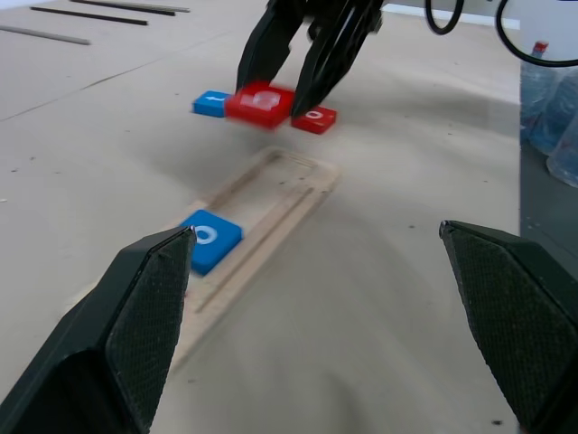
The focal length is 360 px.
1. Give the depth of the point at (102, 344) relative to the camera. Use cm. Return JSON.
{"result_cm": 6}
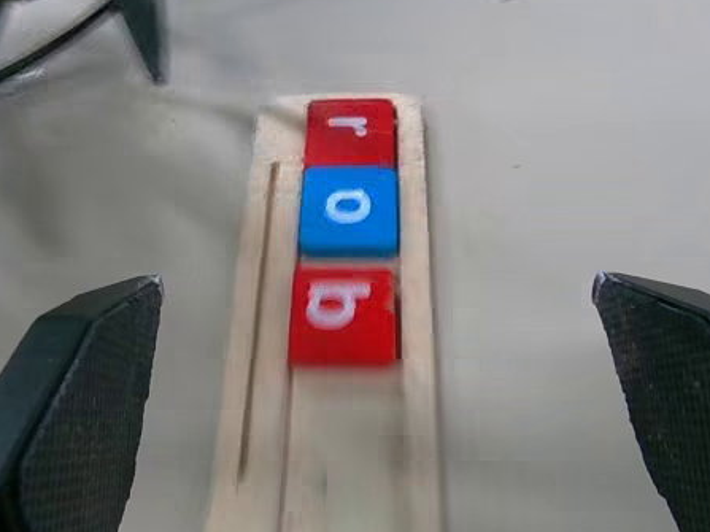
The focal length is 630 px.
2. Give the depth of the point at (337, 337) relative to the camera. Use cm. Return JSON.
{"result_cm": 18}
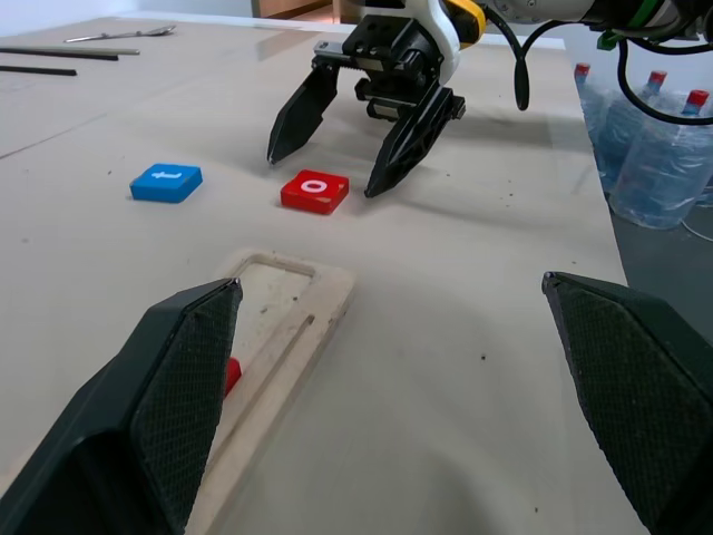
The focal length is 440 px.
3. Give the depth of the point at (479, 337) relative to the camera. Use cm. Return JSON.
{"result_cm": 17}
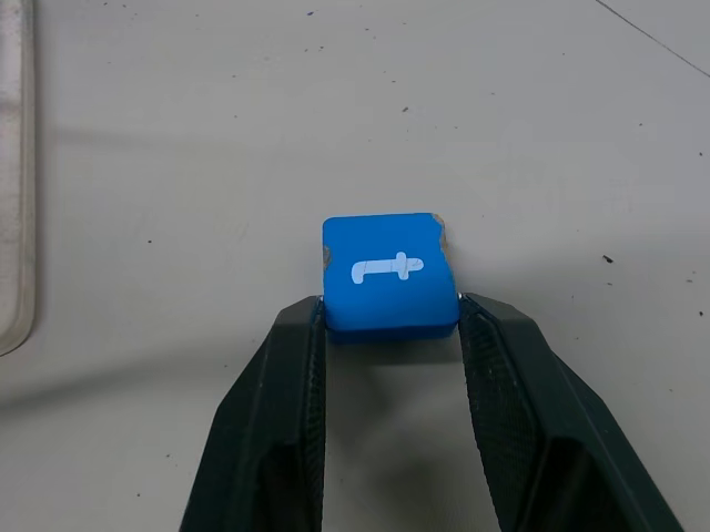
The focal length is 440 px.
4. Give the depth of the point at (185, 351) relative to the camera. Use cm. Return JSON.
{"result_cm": 10}
